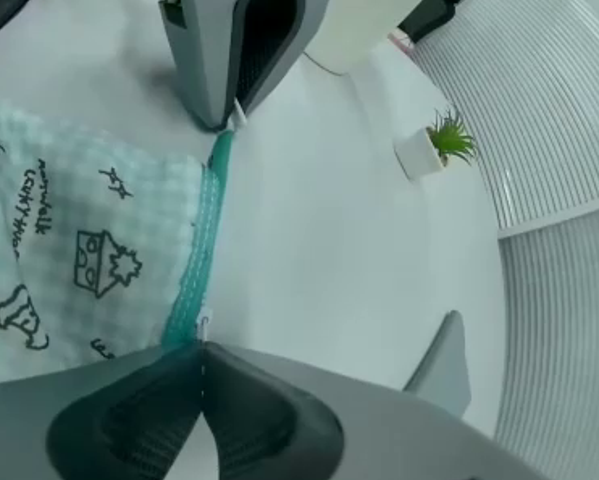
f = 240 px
What's the depth of the pouch at (4, 241) in this frame? No need to be exact. 37 mm.
What's the distance to the spot at pixel (247, 409) from the camera position? No need to be exact. 71 mm.
checking depth order, the spot at pixel (383, 154) or the spot at pixel (352, 170) nearer the camera? The spot at pixel (352, 170).
How much distance separates the camera from the spot at pixel (291, 107)? No need to be exact. 197 mm.
Which one is deeper in the image, the spot at pixel (397, 222) or the spot at pixel (15, 217)? The spot at pixel (397, 222).
How far away does the spot at pixel (372, 41) sit from the point where this was shot? No need to be exact. 228 mm.
